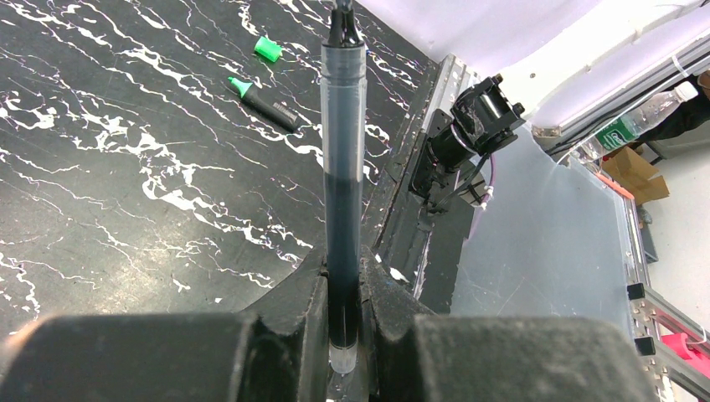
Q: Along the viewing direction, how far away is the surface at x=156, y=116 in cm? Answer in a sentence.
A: The camera is separated from the surface at x=156, y=116 by 38.0 centimetres.
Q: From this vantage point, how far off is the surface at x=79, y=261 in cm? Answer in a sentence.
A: The z-distance from the camera to the surface at x=79, y=261 is 29.1 centimetres.
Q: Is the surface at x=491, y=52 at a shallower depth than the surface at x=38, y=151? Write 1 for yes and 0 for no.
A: 0
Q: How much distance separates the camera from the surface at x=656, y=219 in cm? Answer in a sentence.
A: The camera depth at the surface at x=656, y=219 is 238.1 centimetres.
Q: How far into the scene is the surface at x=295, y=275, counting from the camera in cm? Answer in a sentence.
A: The estimated depth of the surface at x=295, y=275 from the camera is 10.4 centimetres.
